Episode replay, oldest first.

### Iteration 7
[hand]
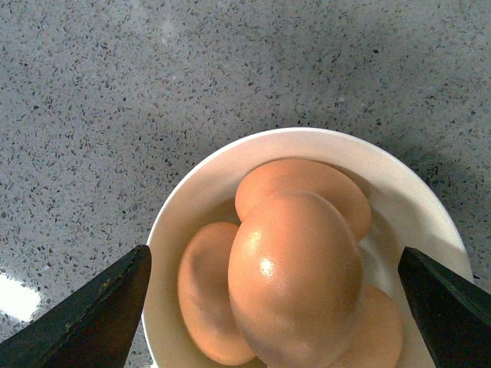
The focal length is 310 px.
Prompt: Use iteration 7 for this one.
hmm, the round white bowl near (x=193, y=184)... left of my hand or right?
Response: left


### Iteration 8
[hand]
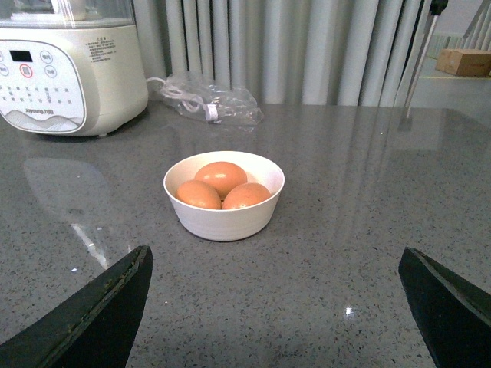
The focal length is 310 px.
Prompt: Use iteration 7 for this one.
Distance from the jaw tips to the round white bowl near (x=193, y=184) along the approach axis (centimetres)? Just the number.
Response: 3.1

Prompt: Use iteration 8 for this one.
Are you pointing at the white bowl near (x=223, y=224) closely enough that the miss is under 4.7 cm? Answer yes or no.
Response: no

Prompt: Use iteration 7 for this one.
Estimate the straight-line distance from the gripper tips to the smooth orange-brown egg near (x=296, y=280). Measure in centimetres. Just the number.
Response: 1.7

